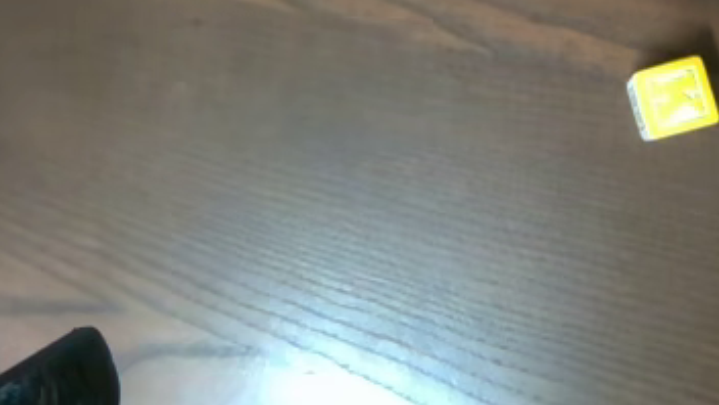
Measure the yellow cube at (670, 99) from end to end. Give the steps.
True span ≈ 3.3 cm
Edge pixels: (633, 110), (709, 88)
Apparent span = √((709 - 633)² + (110 - 88)²) = 79 px
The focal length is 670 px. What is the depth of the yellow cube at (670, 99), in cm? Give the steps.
Depth = focal length · true span / apparent span = 670 · 3.3 / 79 = 28.0 cm
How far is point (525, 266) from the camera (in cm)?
32.4
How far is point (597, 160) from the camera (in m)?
0.321
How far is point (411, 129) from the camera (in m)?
0.339
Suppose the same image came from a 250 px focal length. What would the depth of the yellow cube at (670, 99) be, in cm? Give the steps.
Depth = focal length · true span / apparent span = 250 · 3.3 / 79 = 10.4 cm
